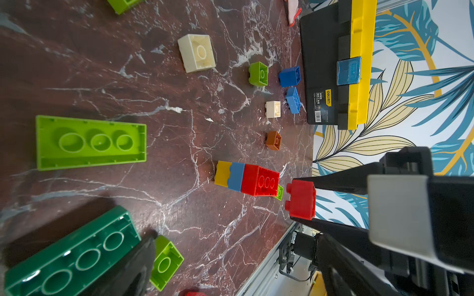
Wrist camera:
Quick one: is the gripper right or left of the yellow brick near (223,174) in the frame?
Right.
Across the image, toward the green brick near (74,143), which way does the yellow brick near (223,174) need to go? Left or right?
Left.
is the yellow brick near (223,174) closer to the camera than the green brick near (74,143) or farther? one word please
Farther.
